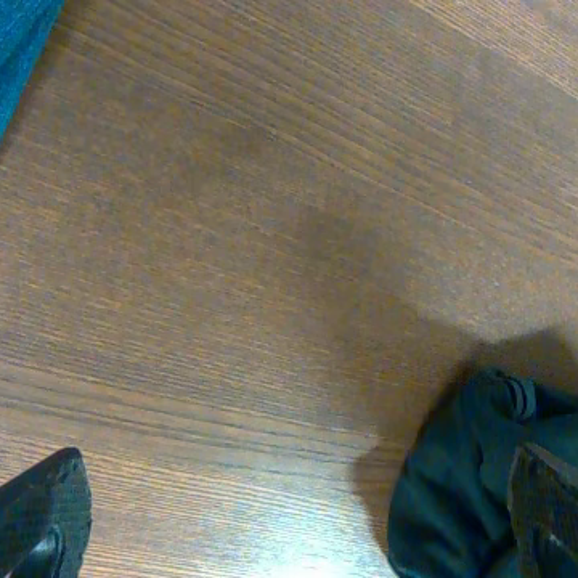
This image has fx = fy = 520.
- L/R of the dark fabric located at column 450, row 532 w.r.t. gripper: Right.
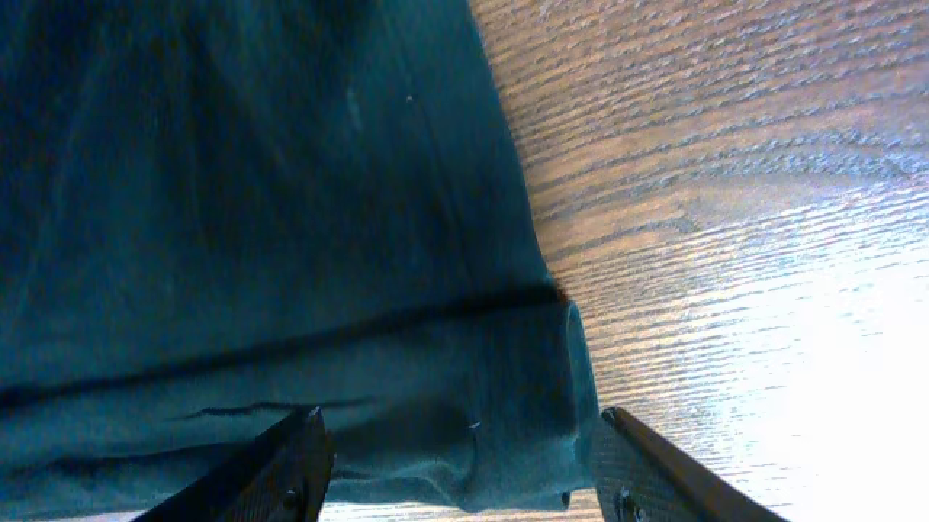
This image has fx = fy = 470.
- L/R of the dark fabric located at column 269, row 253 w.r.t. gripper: Left.
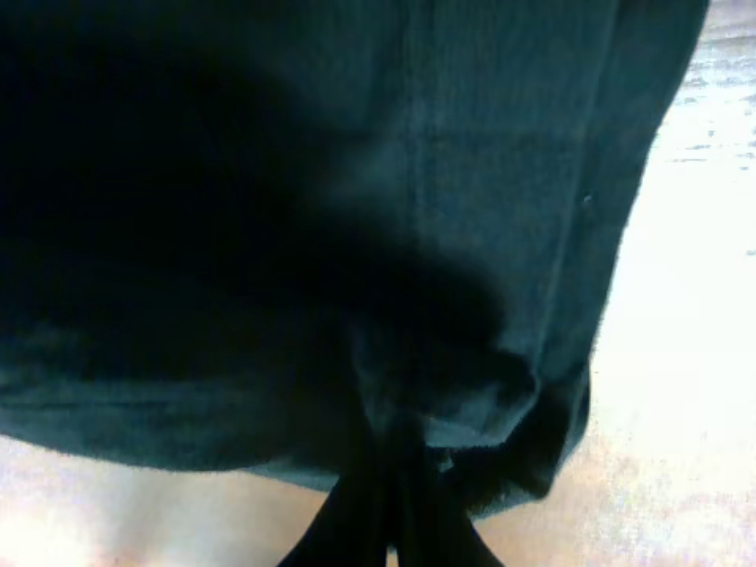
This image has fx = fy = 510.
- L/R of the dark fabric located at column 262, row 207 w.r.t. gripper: Left.
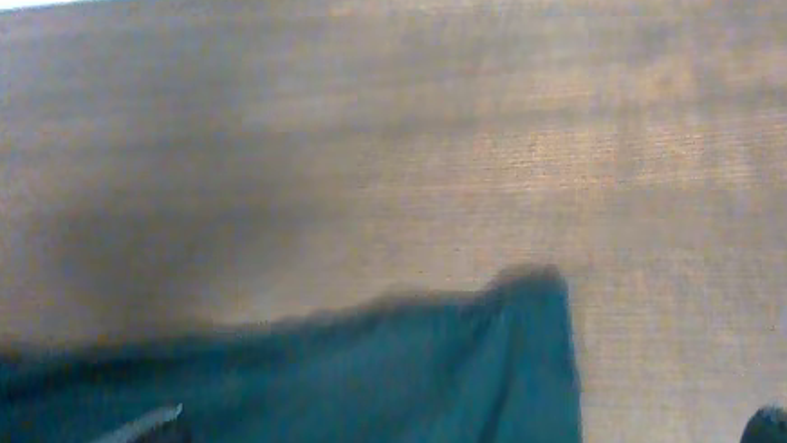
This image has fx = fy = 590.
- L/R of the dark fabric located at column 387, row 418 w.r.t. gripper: Left.
